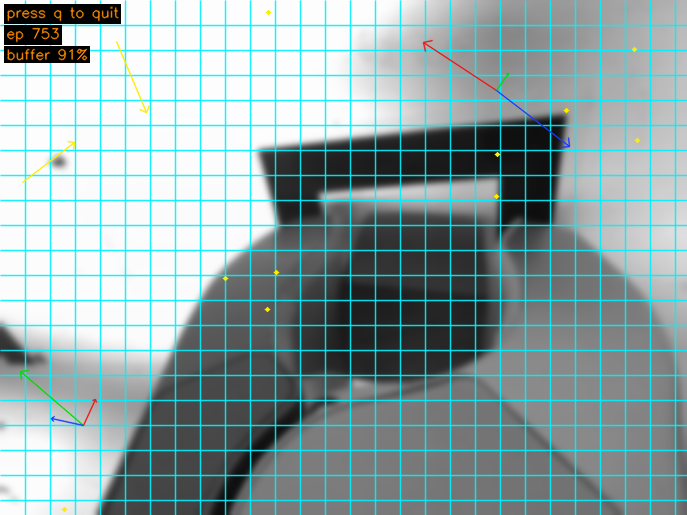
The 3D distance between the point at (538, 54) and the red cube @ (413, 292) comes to seven centimetres.
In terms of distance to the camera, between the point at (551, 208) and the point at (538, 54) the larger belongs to the point at (551, 208).
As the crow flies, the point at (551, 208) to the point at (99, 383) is twenty-five centimetres.
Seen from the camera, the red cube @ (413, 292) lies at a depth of twelve centimetres.
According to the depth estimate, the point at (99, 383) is twenty-four centimetres from the camera.
